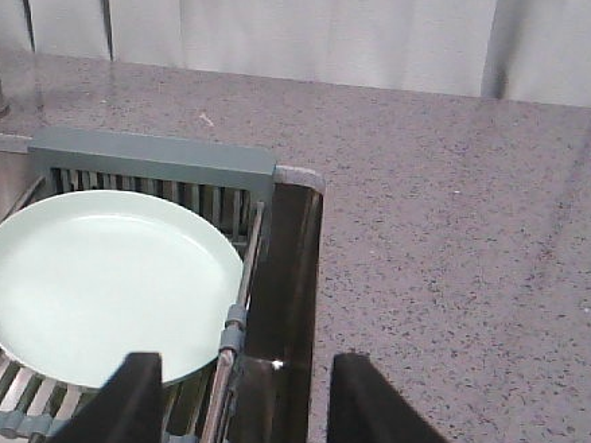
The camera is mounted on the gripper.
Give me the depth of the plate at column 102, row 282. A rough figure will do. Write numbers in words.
Forty-six centimetres
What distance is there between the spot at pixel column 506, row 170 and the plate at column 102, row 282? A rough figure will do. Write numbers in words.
Thirty-two centimetres
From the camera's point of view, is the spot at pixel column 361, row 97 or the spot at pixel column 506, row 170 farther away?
The spot at pixel column 361, row 97
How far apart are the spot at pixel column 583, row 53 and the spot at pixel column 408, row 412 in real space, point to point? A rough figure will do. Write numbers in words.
Sixty centimetres
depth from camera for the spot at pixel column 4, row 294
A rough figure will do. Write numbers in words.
Forty-two centimetres
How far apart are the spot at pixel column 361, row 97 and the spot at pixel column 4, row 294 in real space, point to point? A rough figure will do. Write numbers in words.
Thirty-seven centimetres
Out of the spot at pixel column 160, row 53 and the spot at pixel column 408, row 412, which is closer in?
The spot at pixel column 408, row 412
